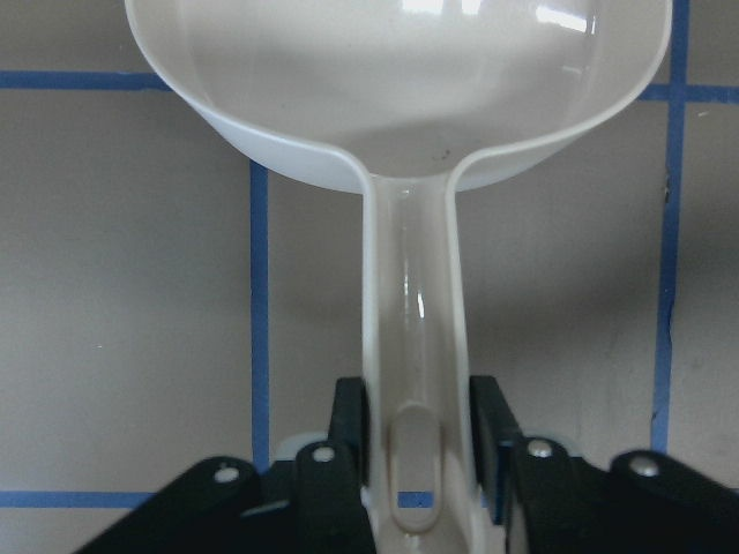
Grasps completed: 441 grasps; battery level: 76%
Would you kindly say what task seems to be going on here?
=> Gripping a pale, scoop-shaped object by its handle
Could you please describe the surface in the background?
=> A greyish surface with blue grid lines
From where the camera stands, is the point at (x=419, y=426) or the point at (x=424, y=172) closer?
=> the point at (x=419, y=426)
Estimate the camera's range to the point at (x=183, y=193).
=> roughly 302 millimetres
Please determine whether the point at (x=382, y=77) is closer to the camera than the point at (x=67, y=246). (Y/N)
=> Y
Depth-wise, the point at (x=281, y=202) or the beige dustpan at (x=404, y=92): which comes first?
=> the beige dustpan at (x=404, y=92)
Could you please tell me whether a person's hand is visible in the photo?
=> No, none is visible.
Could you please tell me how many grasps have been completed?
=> 441 grasps have been completed.
